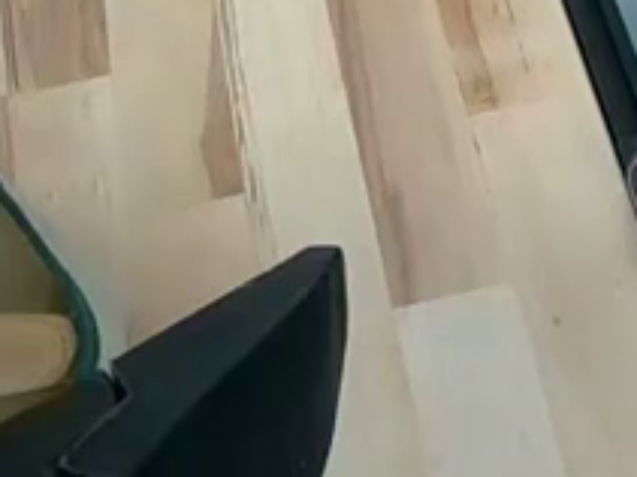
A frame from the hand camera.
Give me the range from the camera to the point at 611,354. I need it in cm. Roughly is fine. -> 34 cm
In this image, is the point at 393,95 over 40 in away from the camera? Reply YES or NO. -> NO
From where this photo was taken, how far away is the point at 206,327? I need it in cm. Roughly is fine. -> 9 cm
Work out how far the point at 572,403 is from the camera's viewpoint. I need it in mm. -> 334 mm
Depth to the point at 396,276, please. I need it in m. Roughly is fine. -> 0.36 m
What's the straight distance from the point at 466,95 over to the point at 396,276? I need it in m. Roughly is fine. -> 0.08 m
